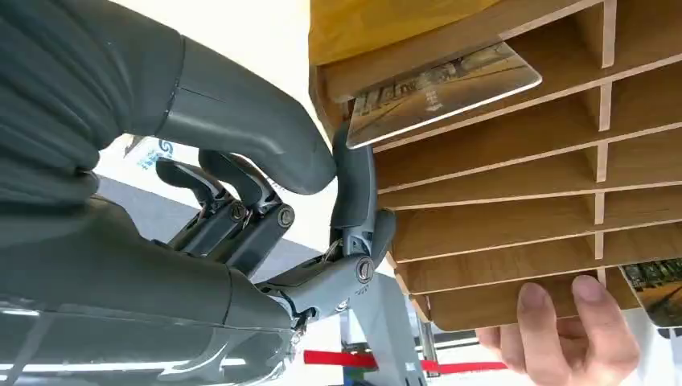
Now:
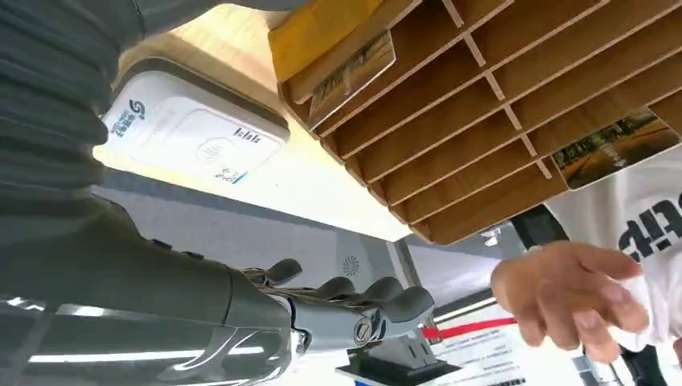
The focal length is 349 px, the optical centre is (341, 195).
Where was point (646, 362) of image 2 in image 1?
out of view
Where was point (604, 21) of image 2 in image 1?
out of view
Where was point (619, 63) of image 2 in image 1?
out of view
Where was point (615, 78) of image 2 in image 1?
out of view
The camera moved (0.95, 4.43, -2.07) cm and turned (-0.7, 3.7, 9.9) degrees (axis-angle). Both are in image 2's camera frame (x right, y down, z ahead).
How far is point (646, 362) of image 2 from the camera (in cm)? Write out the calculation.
Same point in image 1: out of view, so can't triangulate
Depth by eye ≈ 162.3 cm
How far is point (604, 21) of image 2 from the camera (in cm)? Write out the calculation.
Same point in image 1: out of view, so can't triangulate
Depth by eye ≈ 17.7 cm
